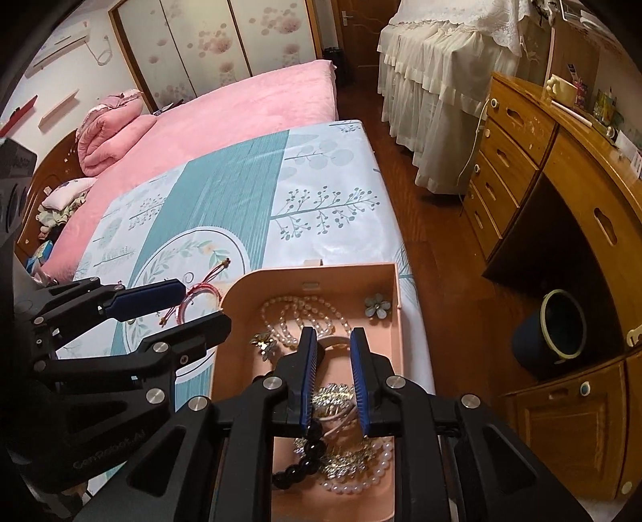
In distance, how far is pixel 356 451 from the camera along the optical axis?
0.463 feet

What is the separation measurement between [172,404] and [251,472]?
0.04 meters

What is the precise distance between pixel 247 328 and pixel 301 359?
0.12 meters

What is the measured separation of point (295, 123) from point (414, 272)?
709mm

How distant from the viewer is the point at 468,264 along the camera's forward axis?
3.076 feet

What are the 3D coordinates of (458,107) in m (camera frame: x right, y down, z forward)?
(0.494, -0.657, 0.693)

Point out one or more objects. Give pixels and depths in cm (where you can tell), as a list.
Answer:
- pearl necklace (289, 317)
- pink jewelry box (391, 281)
- flower brooch (377, 305): 19.5 cm
- red cord bracelet (203, 288)
- table (321, 201): 28.5 cm
- black bead bracelet (299, 468)

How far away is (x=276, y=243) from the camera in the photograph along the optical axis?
10.30 inches

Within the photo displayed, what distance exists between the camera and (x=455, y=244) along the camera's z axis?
0.99 meters

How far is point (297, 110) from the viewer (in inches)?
29.29

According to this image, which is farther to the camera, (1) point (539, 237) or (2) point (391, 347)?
(1) point (539, 237)

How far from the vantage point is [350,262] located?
23.7cm

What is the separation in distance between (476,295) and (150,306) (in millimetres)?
1021

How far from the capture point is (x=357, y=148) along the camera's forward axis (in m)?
0.34

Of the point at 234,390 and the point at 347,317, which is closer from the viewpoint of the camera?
the point at 234,390

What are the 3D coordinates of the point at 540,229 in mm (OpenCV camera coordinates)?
(711, -161, 601)

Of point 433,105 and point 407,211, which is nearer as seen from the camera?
point 433,105

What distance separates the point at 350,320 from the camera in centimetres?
20.4
